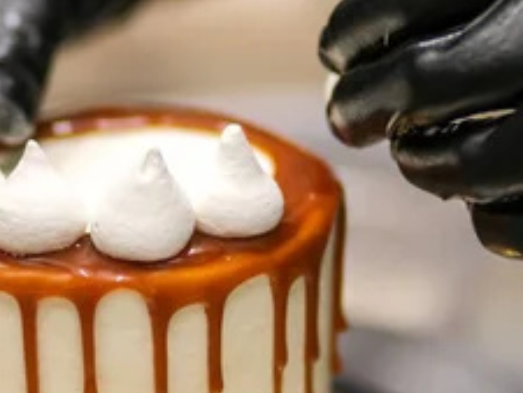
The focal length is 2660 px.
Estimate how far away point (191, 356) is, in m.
0.78
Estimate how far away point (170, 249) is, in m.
0.77
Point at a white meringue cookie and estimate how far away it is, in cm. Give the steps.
Location: (36, 208)
Edge pixels: (26, 254), (40, 147)
Size in the image = √((40 - 26)² + (254 - 147)²) = 108 px
Real size ≈ 3.2 cm
Distance = focal length × real size / size in the image = 2660 × 3.2 / 108 = 78.8 cm
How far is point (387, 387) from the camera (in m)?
0.92
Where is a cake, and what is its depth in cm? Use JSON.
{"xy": [103, 333], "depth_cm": 77.4}
